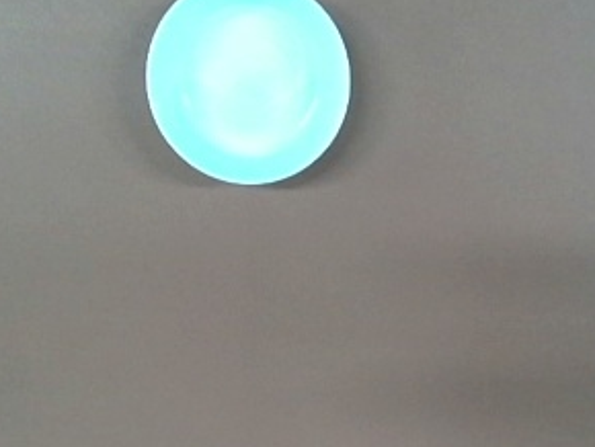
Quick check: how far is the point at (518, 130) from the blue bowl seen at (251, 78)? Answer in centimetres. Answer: Around 17.9 cm
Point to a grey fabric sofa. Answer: No grey fabric sofa visible
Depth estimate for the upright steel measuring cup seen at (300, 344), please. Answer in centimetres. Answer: No upright steel measuring cup in this image
